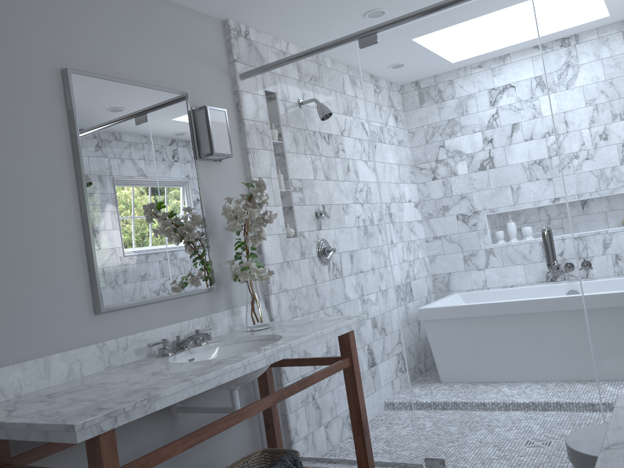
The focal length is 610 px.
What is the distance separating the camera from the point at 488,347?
18.5 feet

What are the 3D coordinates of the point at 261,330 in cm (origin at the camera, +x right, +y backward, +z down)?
(-24, -291, 46)

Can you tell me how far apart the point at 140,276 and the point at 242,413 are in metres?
0.79

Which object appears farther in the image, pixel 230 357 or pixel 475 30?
pixel 475 30

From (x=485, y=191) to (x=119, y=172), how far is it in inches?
201

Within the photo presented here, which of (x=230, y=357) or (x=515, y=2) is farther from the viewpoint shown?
(x=515, y=2)

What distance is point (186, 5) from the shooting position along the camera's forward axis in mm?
3093

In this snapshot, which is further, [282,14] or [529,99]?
[529,99]

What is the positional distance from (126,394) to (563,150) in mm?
5964

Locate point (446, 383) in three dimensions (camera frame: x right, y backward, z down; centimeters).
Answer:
(129, -585, 143)

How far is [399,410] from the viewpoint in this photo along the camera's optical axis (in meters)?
5.76

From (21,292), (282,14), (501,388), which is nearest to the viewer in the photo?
(21,292)

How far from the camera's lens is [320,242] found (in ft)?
20.6

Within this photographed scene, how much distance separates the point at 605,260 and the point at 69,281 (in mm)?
5337

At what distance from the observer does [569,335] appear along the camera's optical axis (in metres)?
5.31

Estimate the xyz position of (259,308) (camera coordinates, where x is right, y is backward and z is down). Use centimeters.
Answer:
(-25, -293, 36)

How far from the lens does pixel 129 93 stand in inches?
105

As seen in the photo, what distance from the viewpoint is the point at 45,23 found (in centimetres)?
237

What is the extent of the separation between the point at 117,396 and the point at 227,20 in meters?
2.28

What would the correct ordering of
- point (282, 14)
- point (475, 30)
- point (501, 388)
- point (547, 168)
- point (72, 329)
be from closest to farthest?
point (72, 329) → point (282, 14) → point (501, 388) → point (547, 168) → point (475, 30)

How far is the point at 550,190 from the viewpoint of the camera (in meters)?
6.50

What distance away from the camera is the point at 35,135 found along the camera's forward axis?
226cm

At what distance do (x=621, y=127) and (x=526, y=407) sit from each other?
3.29m
